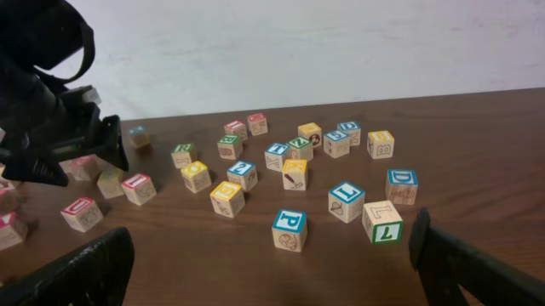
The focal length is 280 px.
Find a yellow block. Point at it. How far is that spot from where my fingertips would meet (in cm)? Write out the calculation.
Where the fingertips would meet: pixel (269, 253), depth ~ 9.5 cm
Yellow block: pixel (197, 167), depth ~ 39.5 cm
Ahead = object depth - fingertip depth = 39.5 - 9.5 = 30.0 cm
Right of the fingertips ~ -10.2 cm
Down from the fingertips ~ -1.3 cm
Distance = sqrt(ahead**2 + right**2 + down**2) = sqrt(30.0**2 + (-10.2)**2 + (-1.3)**2) = 31.7 cm
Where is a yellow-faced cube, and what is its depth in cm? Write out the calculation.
Pixel: (227, 195)
Edges: (216, 187), (239, 210)
Size in the image = sqrt((239 - 216)**2 + (210 - 187)**2) = 33 px
Real size ~ 4.0 cm
Distance = focal length * real size / size in the image = 280 * 4.0 / 33 = 33.9 cm
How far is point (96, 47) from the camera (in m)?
0.584
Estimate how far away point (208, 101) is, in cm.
63.1
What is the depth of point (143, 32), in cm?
56.1
